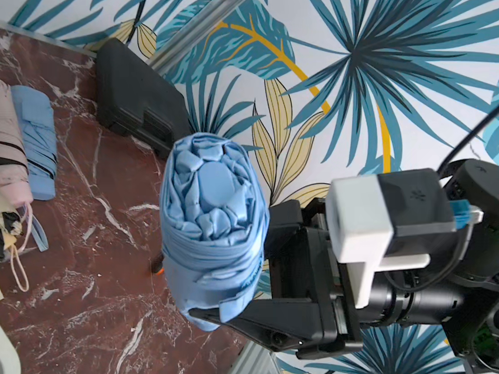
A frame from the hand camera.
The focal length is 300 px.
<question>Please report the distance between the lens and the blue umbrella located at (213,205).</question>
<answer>13.0 cm</answer>
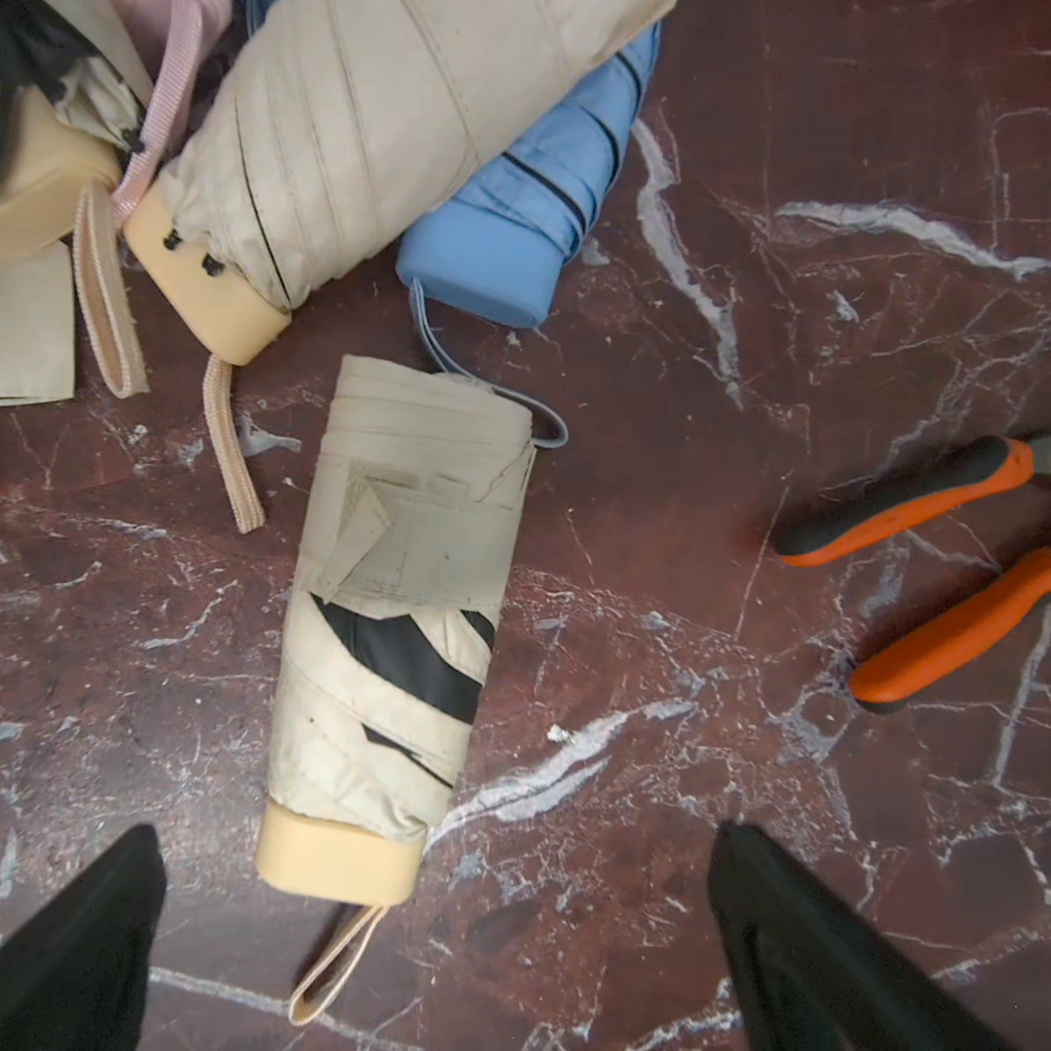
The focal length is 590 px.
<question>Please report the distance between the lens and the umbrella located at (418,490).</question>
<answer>17.6 cm</answer>
